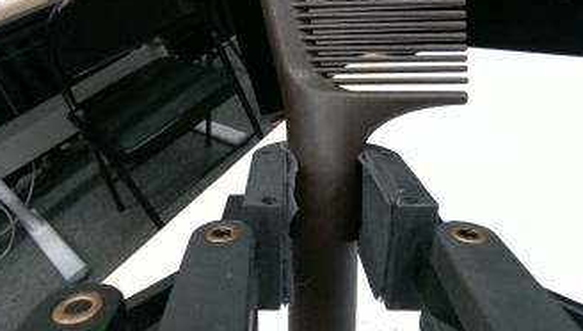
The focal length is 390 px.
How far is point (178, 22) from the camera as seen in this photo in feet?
3.313

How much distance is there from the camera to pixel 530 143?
32.7 cm

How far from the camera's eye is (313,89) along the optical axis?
97mm

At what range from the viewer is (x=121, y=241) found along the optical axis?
131.2 centimetres

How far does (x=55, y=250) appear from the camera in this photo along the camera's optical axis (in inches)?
50.97

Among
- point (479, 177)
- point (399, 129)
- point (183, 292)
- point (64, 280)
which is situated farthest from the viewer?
point (64, 280)

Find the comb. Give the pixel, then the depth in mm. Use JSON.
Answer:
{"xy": [324, 166], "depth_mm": 99}

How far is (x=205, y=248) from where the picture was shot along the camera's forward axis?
0.070 metres

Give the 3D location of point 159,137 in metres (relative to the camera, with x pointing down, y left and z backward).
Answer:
(-0.068, 0.332, -0.974)

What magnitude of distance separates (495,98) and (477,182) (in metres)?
0.127

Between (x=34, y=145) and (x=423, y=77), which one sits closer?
(x=423, y=77)

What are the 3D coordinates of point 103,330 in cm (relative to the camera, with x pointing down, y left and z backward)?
(2.4, 2.7, -5.6)

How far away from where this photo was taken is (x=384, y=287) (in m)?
0.084

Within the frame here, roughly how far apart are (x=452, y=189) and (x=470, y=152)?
5.1cm

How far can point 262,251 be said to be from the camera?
0.264 ft

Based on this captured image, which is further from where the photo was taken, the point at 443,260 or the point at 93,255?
the point at 93,255

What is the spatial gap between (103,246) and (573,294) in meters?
1.367

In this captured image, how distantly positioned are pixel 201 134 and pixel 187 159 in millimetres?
160
